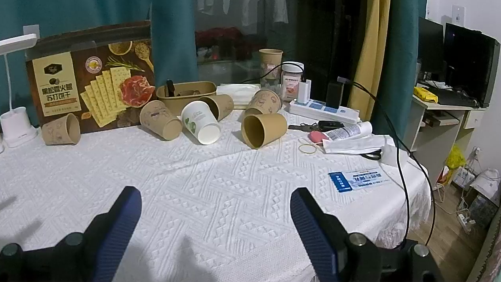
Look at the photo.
Input: For someone behind the camera facing the same way, is the cracker box located at x=95, y=74 on their right-hand side?
[1] yes
[2] no
Output: [2] no
Input: Would making a life-size cutout of the white cup located at x=198, y=119 as large as the cracker box located at x=95, y=74 really is require scaling it down?
[1] yes
[2] no
Output: [2] no
